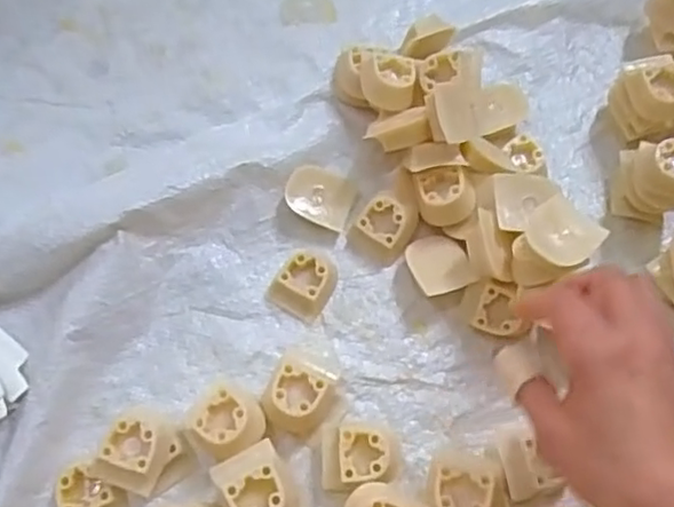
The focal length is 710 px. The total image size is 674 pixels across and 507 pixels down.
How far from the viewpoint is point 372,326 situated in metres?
0.467

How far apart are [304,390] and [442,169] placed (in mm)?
172

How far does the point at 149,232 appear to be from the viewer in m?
0.469

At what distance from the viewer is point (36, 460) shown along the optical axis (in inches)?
16.52

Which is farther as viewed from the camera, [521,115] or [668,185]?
[521,115]

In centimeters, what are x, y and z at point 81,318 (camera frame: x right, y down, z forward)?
(-15.9, 4.1, 44.1)

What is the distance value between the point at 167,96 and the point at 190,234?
117mm

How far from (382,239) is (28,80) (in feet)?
0.972

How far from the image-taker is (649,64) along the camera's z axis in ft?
1.604

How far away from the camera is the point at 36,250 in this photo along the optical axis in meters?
0.440

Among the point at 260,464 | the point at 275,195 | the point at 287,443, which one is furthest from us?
the point at 275,195

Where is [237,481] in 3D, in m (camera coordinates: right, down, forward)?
(-0.055, 0.126, 0.390)

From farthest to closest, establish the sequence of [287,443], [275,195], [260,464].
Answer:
[275,195]
[287,443]
[260,464]

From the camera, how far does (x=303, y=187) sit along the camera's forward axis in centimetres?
49.0

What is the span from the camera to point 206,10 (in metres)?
0.565

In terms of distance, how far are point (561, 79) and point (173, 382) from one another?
367mm

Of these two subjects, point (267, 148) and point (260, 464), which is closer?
point (260, 464)

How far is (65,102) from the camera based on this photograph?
530 millimetres

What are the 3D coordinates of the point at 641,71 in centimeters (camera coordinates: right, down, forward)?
(20.8, -12.4, 48.1)

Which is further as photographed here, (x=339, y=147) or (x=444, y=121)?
(x=339, y=147)

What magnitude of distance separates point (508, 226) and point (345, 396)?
14.9 centimetres

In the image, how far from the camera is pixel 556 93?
21.39 inches

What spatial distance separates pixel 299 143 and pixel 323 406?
19.0 centimetres
